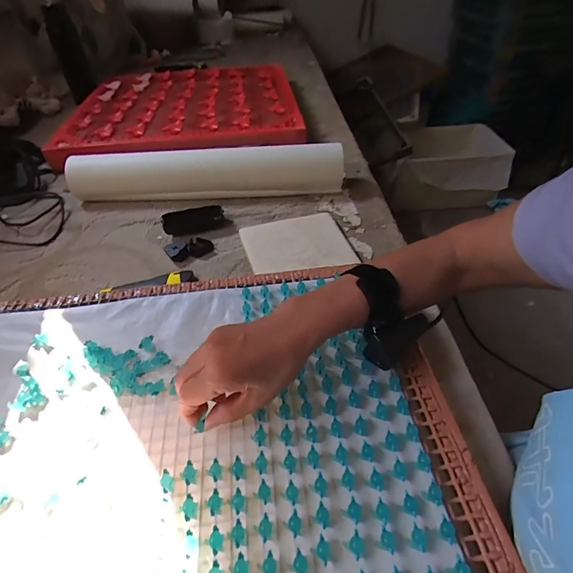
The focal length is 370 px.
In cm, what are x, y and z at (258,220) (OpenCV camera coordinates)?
(-5.3, -12.2, 69.6)

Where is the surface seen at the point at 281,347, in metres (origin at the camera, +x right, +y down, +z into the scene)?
(-0.004, 0.052, 0.316)

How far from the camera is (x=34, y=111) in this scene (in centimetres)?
108.0

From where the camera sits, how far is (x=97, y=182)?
0.713 meters

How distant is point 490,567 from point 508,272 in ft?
0.777

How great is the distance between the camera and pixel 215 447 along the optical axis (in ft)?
1.151

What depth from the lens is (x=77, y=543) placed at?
305 millimetres

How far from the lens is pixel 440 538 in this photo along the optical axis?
0.935 ft

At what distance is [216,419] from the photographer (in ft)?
1.066

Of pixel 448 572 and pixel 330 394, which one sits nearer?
pixel 448 572

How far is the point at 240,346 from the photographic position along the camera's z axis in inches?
12.09

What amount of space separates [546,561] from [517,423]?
0.521 meters

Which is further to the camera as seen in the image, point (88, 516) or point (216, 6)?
point (216, 6)

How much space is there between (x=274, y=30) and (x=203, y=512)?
5.848 ft

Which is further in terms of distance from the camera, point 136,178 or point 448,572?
point 136,178

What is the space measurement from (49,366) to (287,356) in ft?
0.913

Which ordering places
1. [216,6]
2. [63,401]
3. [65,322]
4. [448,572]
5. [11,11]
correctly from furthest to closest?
[216,6], [11,11], [65,322], [63,401], [448,572]

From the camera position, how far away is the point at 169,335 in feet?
1.454

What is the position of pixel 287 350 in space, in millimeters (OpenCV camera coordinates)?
(1, 55, 317)

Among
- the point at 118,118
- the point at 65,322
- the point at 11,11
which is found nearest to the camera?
the point at 65,322

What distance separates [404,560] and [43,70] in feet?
5.447

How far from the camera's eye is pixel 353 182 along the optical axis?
30.64 inches

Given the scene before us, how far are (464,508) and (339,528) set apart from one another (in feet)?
0.329
